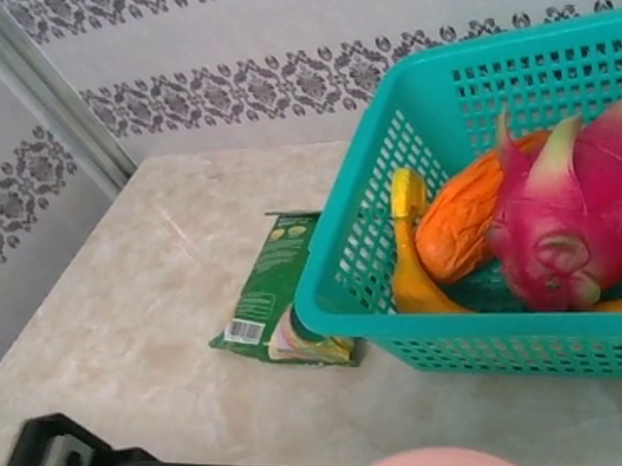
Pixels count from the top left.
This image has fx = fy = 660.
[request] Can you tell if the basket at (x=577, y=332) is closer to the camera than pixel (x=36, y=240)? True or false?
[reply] True
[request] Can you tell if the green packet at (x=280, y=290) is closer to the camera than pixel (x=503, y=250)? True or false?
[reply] False
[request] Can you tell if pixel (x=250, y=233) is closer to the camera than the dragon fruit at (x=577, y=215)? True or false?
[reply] False
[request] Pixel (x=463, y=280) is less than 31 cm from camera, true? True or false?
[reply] False
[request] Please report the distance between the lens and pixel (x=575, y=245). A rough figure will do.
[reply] 36 cm
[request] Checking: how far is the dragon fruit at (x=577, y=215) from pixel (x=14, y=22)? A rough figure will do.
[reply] 65 cm
